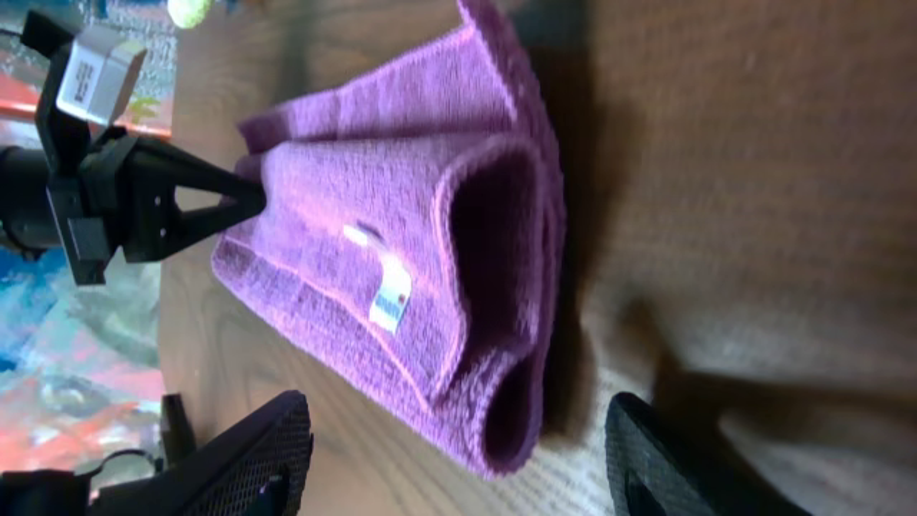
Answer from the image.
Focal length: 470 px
The cloth at 409,156 is the target. How far do I shift sideways and vertically to align? A rough figure will do.
Left 0.01 meters, up 0.04 meters
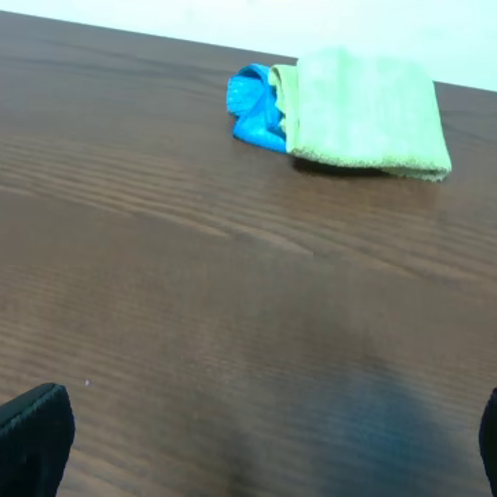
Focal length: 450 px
The green cloth at 356,102 is the target. How far do I shift sideways and vertically to align? A rough figure will do.
Right 0.07 meters, up 0.02 meters
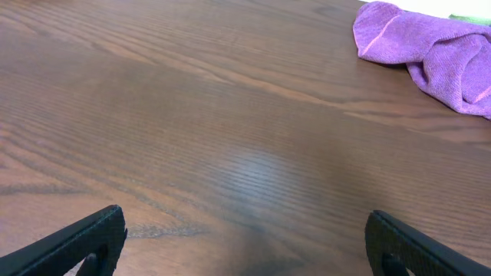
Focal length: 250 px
The cloth at 442,46 is the target. How far do I shift sideways and vertically to align? A rough figure will do.
Right 0.25 meters, up 0.05 meters
